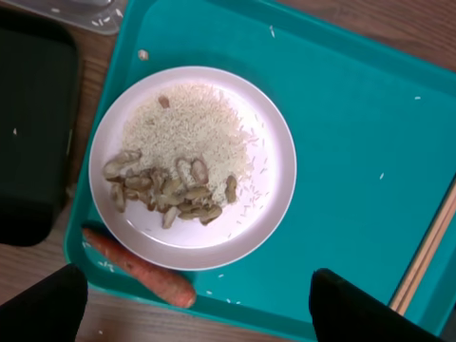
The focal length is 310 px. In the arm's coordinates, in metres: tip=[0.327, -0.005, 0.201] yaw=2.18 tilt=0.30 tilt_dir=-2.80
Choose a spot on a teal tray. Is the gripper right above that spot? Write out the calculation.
Teal tray: at (385, 114)
Going straight down, the gripper lands at: (181, 174)
Offset right in the picture ≈ 0.201 m
Offset up in the picture ≈ 0.055 m
Picture right, in the arm's axes = (cos(yaw), sin(yaw)) = (cos(2.18), sin(2.18)) = (-0.572, 0.820)
Picture up, in the arm's axes = (-sin(yaw), cos(yaw)) = (-0.820, -0.572)
Move = offset right × picture right + offset up × picture up = 0.201 × (-0.572, 0.820) + 0.055 × (-0.820, -0.572) = (-0.160, 0.133) m
Goal = tip + move = (0.327, -0.005) + (-0.160, 0.133) = (0.167, 0.128) m
Length of the move = √((-0.160)² + 0.133²) = 0.208 m
Lined up (within 0.02 m)? 0.208 ≥ 0.02, so no
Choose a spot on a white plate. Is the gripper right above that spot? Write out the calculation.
White plate: at (186, 247)
Going straight down, the gripper lands at: (181, 174)
Offset right in the picture ≈ 0.006 m
Offset up in the picture ≈ -0.077 m
Picture right, in the arm's axes = (cos(yaw), sin(yaw)) = (cos(2.18), sin(2.18)) = (-0.572, 0.820)
Picture up, in the arm's axes = (-sin(yaw), cos(yaw)) = (-0.820, -0.572)
Move = offset right × picture right + offset up × picture up = 0.006 × (-0.572, 0.820) + (-0.077) × (-0.820, -0.572) = (0.060, 0.049) m
Goal = tip + move = (0.327, -0.005) + (0.060, 0.049) = (0.387, 0.044) m
Length of the move = √(0.060² + 0.049²) = 0.077 m
Lined up (within 0.02 m)? 0.077 ≥ 0.02, so no
